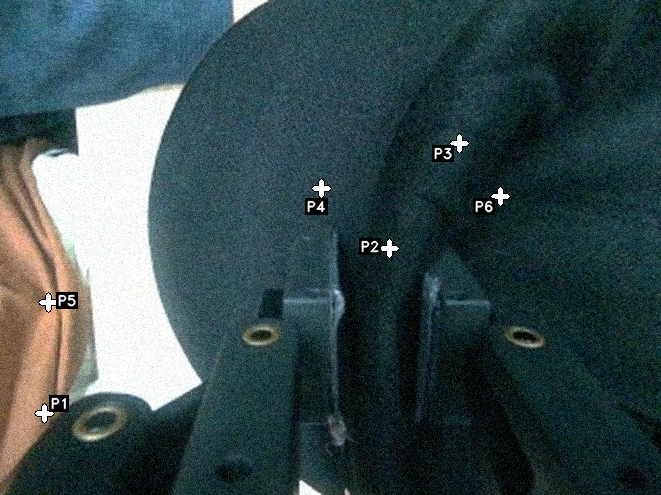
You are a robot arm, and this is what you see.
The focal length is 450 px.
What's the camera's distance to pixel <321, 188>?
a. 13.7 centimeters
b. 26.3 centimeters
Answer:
a
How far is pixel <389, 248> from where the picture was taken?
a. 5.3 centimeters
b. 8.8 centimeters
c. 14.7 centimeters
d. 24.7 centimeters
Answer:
b
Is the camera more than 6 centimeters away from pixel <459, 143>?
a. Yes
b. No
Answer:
a
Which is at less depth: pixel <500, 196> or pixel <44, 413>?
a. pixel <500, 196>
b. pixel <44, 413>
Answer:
a
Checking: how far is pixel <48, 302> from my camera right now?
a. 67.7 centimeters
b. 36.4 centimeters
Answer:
b
